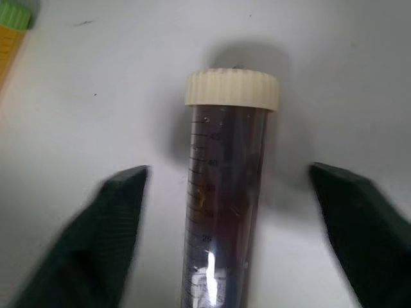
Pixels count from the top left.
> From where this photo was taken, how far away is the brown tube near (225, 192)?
Estimated at 8.7 centimetres.
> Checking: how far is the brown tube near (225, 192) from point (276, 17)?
My estimate is 7.6 centimetres.
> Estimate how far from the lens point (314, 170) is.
Looks like 9.5 centimetres.
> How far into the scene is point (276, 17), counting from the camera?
Close to 10.5 centimetres.
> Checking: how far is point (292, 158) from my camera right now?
Around 10.4 centimetres.
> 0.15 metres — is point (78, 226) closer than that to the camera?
yes
